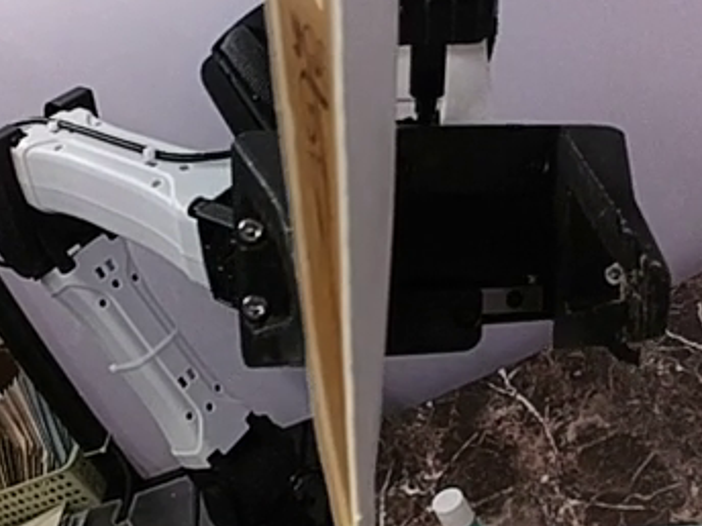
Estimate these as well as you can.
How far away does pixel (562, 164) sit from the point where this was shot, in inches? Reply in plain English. The camera is 8.0 in from pixel (562, 164).
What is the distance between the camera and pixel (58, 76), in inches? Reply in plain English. That's 25.7 in.
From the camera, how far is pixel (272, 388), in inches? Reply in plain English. 31.7 in or so.
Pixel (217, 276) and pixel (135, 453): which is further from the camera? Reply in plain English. Pixel (135, 453) lies farther out.
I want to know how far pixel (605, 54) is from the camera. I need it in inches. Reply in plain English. About 25.7 in from the camera.
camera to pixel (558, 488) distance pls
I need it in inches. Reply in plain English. I'd say 21.2 in.
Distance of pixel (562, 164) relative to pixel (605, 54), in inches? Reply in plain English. Straight line: 20.4 in.
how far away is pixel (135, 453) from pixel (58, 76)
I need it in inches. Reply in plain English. Looks like 18.2 in.
